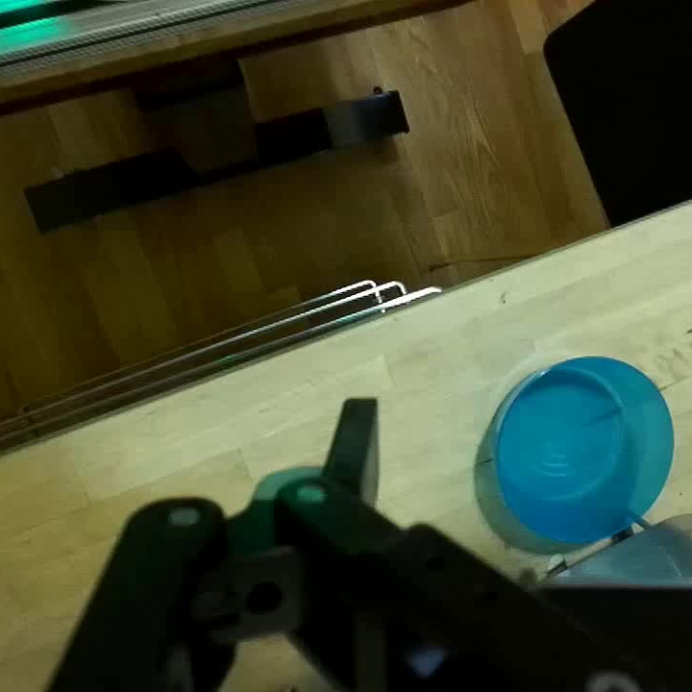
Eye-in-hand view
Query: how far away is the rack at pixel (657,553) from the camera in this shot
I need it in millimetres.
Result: approximately 408 mm
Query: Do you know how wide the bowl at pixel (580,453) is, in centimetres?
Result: approximately 11.5 cm
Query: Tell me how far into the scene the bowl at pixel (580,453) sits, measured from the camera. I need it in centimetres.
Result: approximately 48.0 cm
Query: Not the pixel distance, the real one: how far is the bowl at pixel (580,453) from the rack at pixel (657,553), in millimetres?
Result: approximately 91 mm
